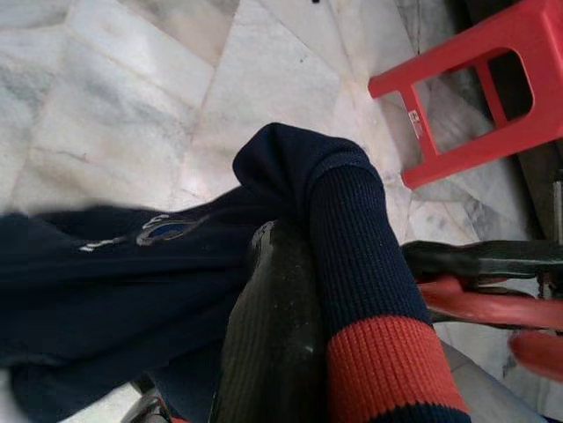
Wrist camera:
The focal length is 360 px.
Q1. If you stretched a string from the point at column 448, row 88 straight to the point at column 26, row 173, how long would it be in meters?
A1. 1.159 m

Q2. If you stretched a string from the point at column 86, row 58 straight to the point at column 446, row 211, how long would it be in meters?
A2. 1.024 m

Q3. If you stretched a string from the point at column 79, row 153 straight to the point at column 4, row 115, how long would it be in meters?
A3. 0.135 m

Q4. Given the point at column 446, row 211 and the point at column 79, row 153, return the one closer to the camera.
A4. the point at column 79, row 153

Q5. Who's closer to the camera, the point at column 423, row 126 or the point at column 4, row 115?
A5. the point at column 4, row 115

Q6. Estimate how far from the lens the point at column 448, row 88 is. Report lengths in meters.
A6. 1.137 m

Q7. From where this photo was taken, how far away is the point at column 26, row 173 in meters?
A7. 0.649 m

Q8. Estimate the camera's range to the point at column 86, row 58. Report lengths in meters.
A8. 0.704 m

